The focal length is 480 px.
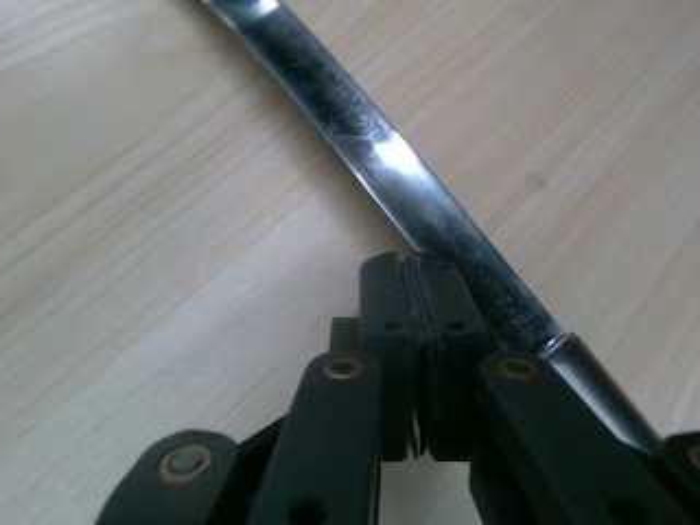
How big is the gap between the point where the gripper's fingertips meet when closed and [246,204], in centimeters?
4.3

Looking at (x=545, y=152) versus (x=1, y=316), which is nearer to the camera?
(x=1, y=316)

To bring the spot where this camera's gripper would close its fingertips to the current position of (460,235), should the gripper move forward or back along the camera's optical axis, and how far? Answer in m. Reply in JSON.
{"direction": "back", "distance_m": 0.017}

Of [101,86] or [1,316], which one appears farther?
[101,86]

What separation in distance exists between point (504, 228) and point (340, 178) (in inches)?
1.79

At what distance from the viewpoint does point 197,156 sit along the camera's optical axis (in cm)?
12.0

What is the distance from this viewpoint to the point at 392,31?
14.3cm

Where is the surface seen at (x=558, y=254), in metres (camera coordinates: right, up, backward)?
(0.056, 0.002, -0.126)

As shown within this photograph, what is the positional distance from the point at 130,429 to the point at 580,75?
16.0cm

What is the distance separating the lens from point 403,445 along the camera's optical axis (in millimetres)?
74

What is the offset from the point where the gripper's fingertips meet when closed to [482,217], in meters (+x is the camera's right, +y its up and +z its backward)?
(0.024, 0.019, -0.013)

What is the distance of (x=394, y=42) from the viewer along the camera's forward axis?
14.2 cm

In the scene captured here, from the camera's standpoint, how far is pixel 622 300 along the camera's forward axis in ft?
0.408

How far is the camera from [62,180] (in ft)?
0.368

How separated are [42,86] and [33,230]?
40 mm

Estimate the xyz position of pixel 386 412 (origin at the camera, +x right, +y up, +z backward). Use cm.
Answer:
(0.6, -2.3, -7.4)

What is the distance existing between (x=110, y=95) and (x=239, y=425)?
0.089m

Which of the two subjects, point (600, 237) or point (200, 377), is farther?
point (600, 237)

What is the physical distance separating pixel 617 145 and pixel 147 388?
0.145m

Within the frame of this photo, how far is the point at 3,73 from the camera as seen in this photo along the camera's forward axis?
0.119 meters

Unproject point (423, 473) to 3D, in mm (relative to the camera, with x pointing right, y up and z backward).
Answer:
(16, -45, -101)

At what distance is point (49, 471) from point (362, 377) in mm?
69

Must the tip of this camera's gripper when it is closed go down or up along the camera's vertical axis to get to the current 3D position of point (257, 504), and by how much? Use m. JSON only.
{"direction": "down", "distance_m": 0.017}

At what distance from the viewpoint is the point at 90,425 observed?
96mm

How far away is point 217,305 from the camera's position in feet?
0.354
